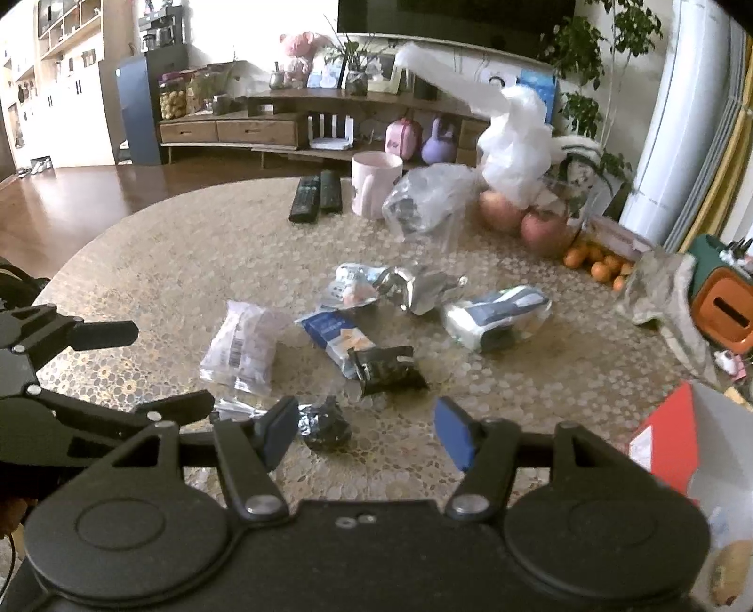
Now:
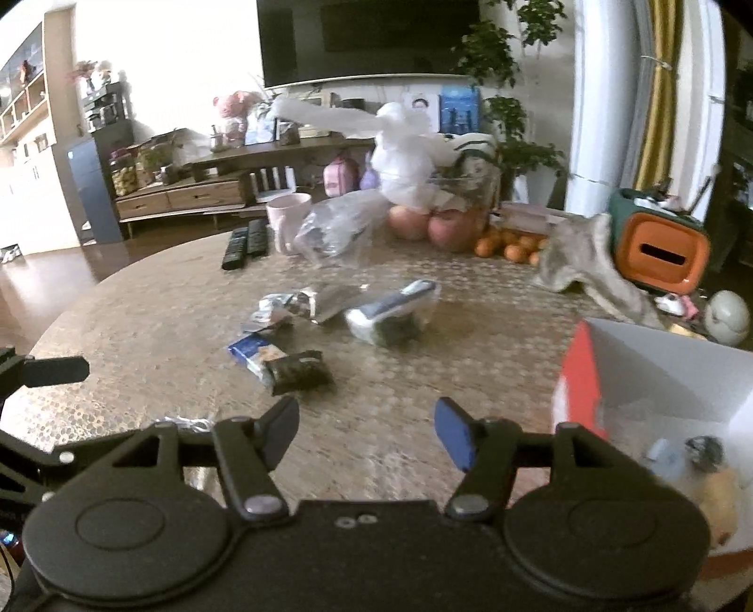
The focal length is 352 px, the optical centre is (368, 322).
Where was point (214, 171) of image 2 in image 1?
[270, 108]
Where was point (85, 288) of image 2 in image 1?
[117, 211]
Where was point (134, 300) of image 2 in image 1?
[180, 238]
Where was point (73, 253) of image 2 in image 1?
[106, 172]
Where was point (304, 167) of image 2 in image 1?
[364, 120]
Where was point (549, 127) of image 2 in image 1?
[622, 137]
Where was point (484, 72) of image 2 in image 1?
[570, 67]
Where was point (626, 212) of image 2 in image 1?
[712, 263]
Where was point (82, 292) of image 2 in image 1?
[113, 217]
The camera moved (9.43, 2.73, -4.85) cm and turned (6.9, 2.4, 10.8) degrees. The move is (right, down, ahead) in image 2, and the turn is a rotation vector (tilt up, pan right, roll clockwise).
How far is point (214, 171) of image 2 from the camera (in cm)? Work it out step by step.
Match in image 1: (270, 108)
Lens distortion: too large to triangulate
Depth by eye ≈ 180.8 cm
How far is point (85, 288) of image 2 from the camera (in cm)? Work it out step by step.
Match in image 1: (117, 211)
Lens distortion: too large to triangulate
Depth by eye ≈ 169.9 cm
